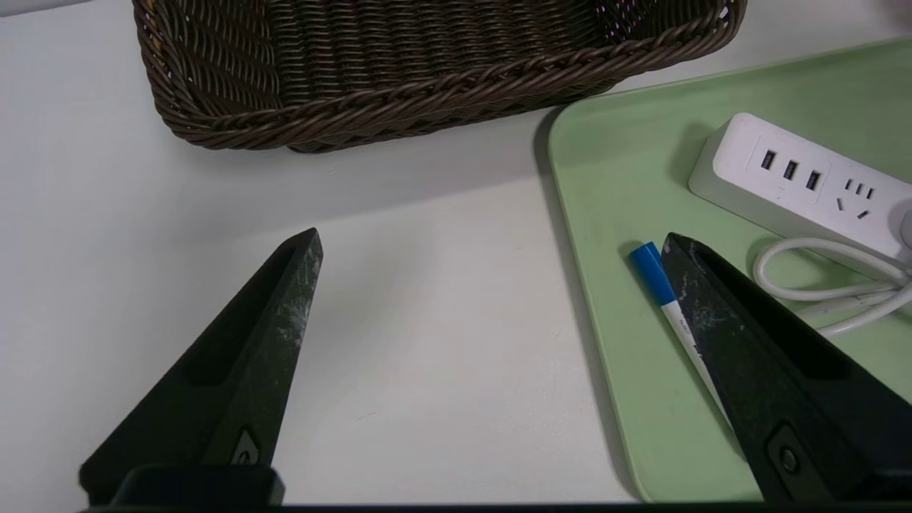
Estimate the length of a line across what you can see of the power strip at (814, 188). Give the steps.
Real size ~ 5.5 cm
Endpoints: (794, 237), (831, 151)
Apparent size = sqrt((831 - 794)**2 + (237 - 151)**2) = 94 px
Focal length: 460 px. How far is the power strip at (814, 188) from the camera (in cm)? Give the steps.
Distance from the camera = focal length * real size / apparent size = 460 * 5.5 / 94 = 26.9 cm
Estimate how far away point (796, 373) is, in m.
0.075
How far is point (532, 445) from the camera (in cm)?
27.7
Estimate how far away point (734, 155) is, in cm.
27.8
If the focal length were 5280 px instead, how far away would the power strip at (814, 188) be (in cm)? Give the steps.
Distance from the camera = focal length * real size / apparent size = 5280 * 5.5 / 94 = 308.9 cm
